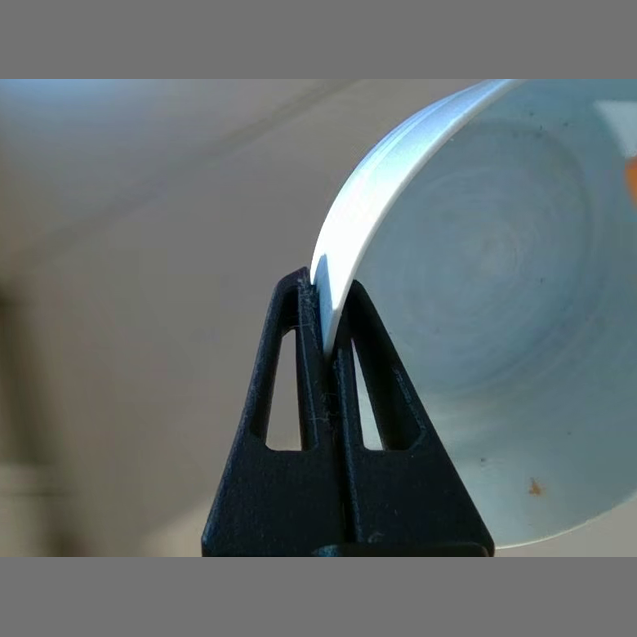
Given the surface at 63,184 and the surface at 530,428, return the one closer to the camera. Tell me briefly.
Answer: the surface at 530,428
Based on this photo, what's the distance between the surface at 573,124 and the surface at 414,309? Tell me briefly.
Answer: roughly 7.2 cm
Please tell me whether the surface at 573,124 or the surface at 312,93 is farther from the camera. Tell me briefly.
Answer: The surface at 312,93, I'd say.
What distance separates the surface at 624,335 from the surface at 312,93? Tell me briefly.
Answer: It comes to 31.5 cm.
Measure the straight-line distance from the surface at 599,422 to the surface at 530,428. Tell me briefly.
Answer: 2.2 cm
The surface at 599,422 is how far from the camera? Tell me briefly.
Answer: That's 19.3 cm.
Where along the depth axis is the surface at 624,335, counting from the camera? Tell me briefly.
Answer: 19.3 cm.
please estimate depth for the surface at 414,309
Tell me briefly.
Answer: I'd estimate 18.4 cm.
